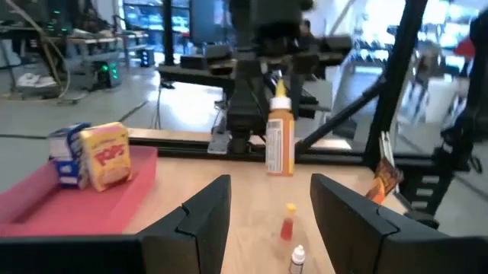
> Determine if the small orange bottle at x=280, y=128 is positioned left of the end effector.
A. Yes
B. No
B. No
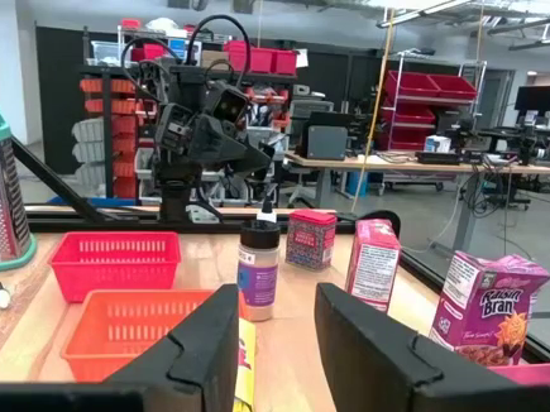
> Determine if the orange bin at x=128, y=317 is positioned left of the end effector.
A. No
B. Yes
B. Yes
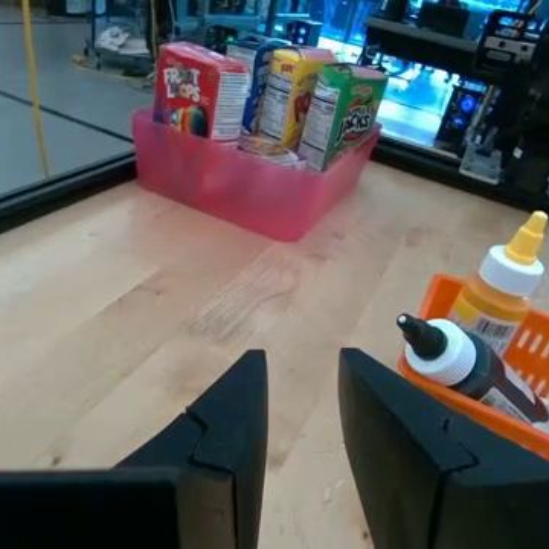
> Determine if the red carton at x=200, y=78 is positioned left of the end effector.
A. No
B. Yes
B. Yes
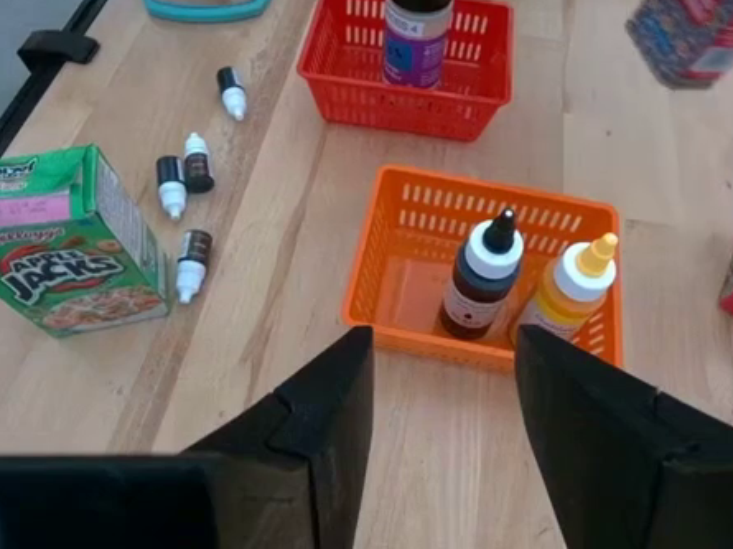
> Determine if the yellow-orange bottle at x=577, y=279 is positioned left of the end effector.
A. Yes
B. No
B. No
